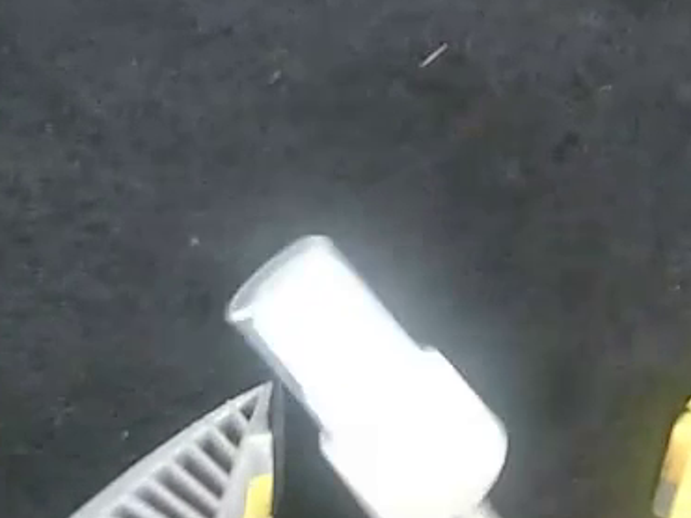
measured distance the surface at (479, 179) to the surface at (129, 116): 5.0 cm.
distance camera to the surface at (399, 371): 11.9 cm.
the surface at (388, 77) range from camera: 11.9 cm.
3D distance between the surface at (257, 377) and the surface at (388, 77): 4.9 cm.
the surface at (45, 53) camera range: 11.4 cm.
depth at the surface at (479, 179): 12.5 cm.
distance camera to the surface at (257, 377): 13.1 cm.
viewer distance to the surface at (129, 116): 11.8 cm.
